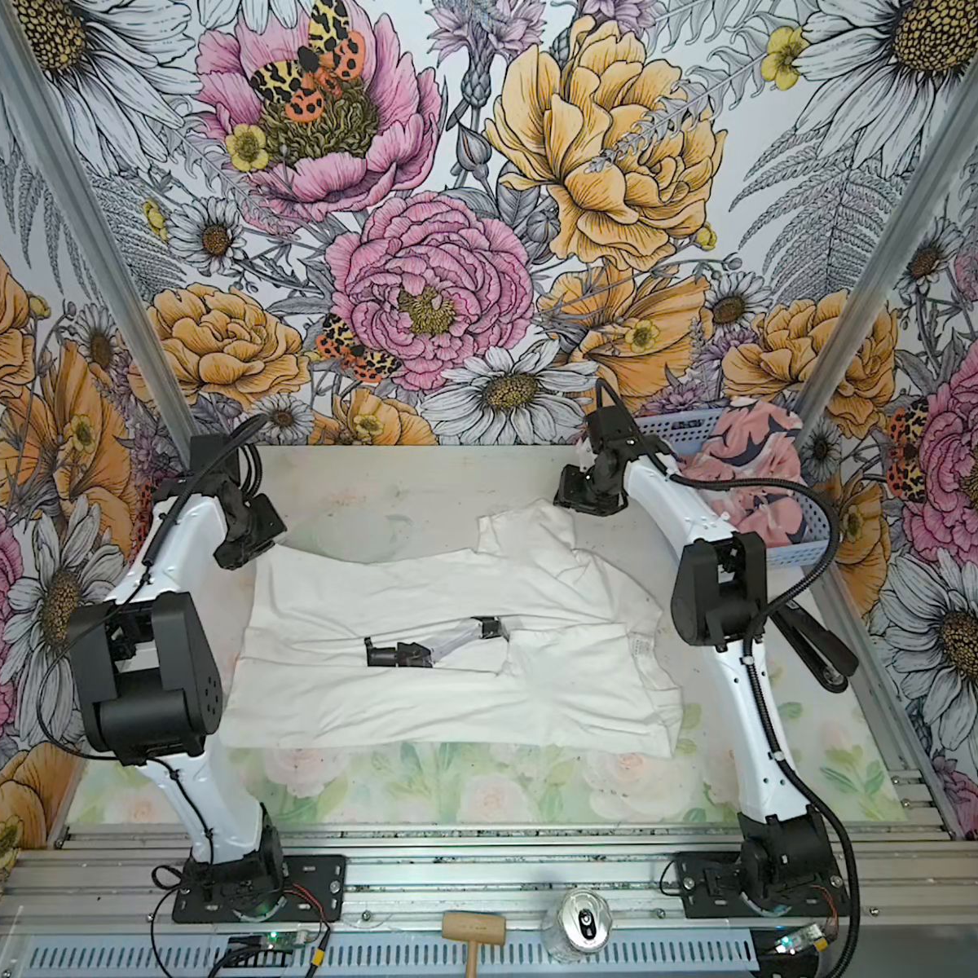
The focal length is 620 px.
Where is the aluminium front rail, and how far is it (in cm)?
(83, 882), 78.1 cm
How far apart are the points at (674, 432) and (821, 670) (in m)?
0.500
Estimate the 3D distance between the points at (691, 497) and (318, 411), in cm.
73.5
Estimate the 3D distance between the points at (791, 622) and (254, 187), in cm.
103.6
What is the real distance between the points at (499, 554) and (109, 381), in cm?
69.2
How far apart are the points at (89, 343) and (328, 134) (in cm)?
46.9
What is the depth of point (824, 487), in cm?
115.6
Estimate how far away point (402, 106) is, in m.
0.817
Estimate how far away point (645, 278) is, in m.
0.999
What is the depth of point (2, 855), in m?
0.757
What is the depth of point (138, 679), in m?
0.514
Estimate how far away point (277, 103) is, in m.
0.813
